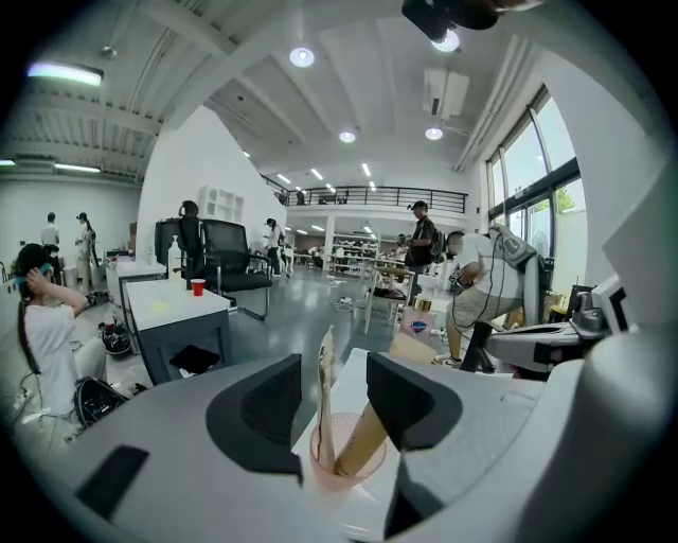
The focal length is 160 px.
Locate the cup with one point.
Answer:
[343, 472]

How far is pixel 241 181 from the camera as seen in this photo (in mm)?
3140

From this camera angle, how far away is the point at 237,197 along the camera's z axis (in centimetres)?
313.5

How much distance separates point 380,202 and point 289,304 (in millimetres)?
5397

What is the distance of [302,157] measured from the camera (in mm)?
6218

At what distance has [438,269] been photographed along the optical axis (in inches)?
236.39

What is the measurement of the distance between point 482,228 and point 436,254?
362.2cm

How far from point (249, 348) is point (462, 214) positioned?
6.392m

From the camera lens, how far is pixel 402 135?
4.507 m

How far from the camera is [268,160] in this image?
635.1cm

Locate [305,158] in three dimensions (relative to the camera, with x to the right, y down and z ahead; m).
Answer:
(-1.418, -5.090, 6.241)

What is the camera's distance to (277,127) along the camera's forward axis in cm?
472.2

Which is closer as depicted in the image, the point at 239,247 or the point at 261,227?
the point at 239,247

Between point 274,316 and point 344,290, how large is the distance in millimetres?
1975

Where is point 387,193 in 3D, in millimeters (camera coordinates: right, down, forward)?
(1887, -2998, 5606)

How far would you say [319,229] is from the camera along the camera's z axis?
6.504m

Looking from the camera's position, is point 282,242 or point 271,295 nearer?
point 271,295
